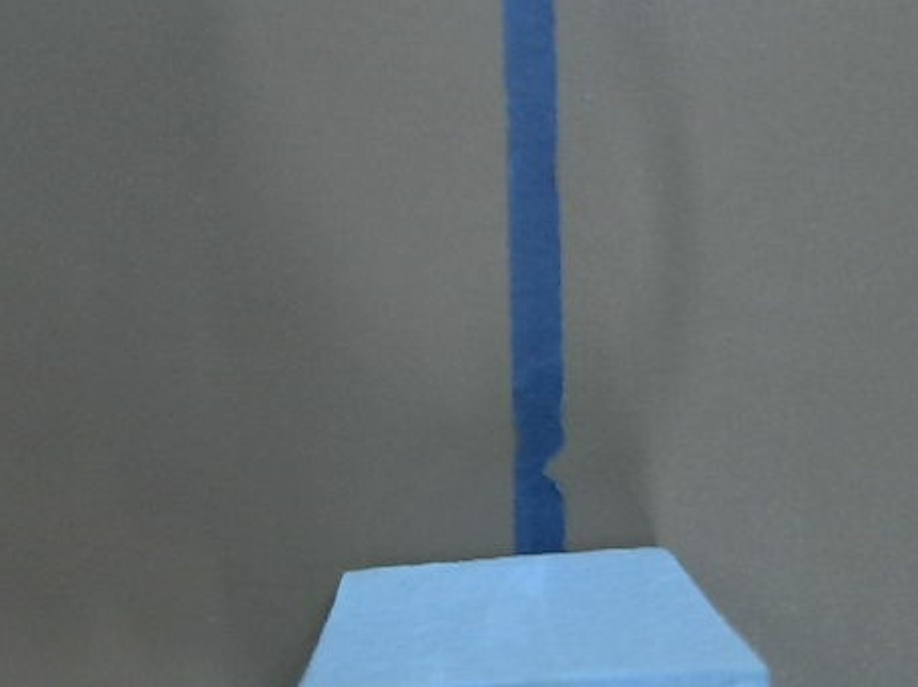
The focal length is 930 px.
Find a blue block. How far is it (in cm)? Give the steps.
Position in the image: (579, 667)
Edges: (310, 665), (764, 665)
Size in pixels = 764 - 310 = 454 px
Physical size ≈ 6.2 cm
Depth = focal length × physical size / size in pixels = 930 × 6.2 / 454 = 12.7 cm
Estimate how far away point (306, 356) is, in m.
0.179
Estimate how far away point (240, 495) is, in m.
0.180
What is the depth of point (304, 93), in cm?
17.7
